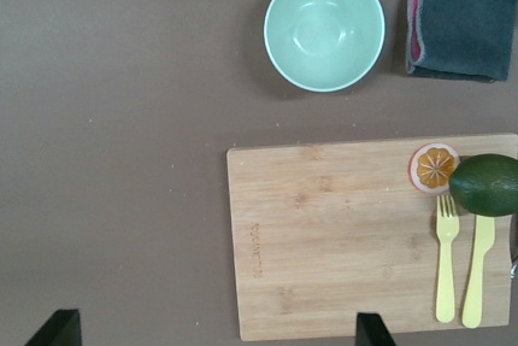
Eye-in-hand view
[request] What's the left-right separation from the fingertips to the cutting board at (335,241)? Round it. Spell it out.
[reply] eleven centimetres to the right
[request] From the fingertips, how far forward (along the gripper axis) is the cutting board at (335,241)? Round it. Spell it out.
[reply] thirty-seven centimetres
